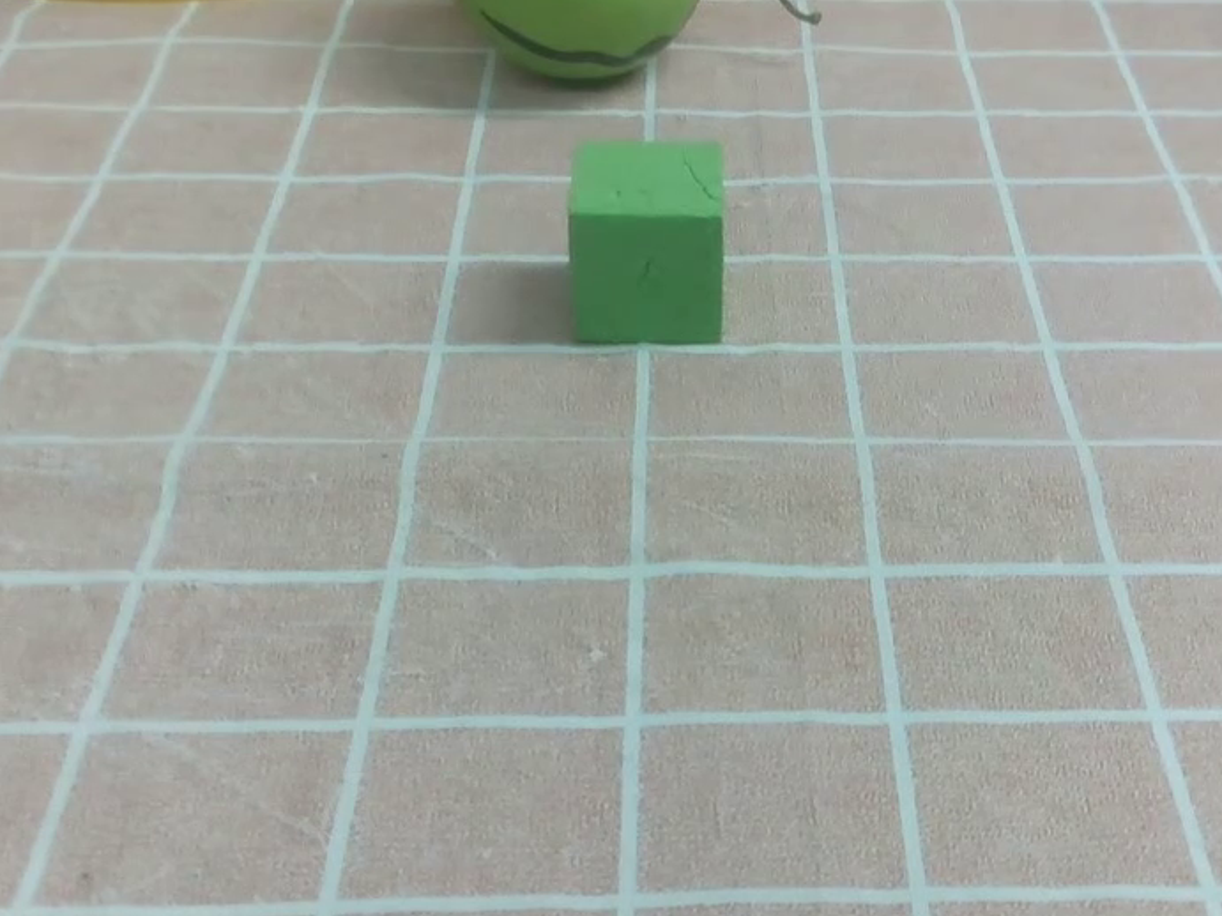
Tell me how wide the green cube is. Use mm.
My estimate is 35 millimeters.
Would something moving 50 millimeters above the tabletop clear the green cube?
Yes.
